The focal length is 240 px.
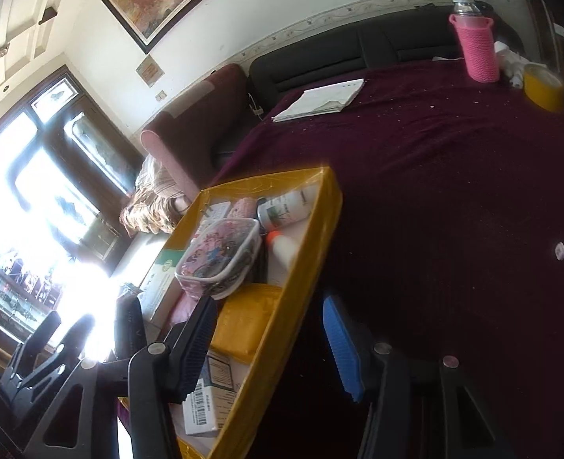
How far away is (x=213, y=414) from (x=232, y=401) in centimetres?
2.4

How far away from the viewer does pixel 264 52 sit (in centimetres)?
143.5

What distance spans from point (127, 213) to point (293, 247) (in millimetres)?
2424

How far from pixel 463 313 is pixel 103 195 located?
3.242 metres

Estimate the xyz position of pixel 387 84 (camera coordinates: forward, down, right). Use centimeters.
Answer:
(42.3, -31.6, 23.2)

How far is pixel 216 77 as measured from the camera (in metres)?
1.404

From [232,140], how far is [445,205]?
1.338 m

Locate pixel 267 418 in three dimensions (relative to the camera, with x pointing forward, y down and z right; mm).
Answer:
(150, 149, -9)

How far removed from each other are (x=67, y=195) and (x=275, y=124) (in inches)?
116.22

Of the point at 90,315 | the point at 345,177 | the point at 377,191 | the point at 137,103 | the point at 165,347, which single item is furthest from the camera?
the point at 137,103

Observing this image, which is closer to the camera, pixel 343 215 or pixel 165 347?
pixel 165 347

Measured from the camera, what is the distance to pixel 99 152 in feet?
7.562

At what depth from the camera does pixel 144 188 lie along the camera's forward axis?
7.231 ft

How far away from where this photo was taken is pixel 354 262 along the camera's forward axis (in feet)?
0.695

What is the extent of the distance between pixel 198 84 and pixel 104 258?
2355 mm

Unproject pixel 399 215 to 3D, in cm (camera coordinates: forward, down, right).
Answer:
(21.8, -1.4, 11.6)

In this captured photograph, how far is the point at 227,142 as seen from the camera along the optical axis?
1.365 m

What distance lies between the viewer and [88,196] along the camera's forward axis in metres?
2.209

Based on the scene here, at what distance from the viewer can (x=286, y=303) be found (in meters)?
0.177

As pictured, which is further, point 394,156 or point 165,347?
point 394,156

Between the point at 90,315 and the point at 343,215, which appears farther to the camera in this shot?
the point at 343,215

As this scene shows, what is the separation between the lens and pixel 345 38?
1034 mm

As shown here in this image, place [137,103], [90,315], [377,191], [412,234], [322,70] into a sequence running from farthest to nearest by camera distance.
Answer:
1. [137,103]
2. [322,70]
3. [377,191]
4. [412,234]
5. [90,315]
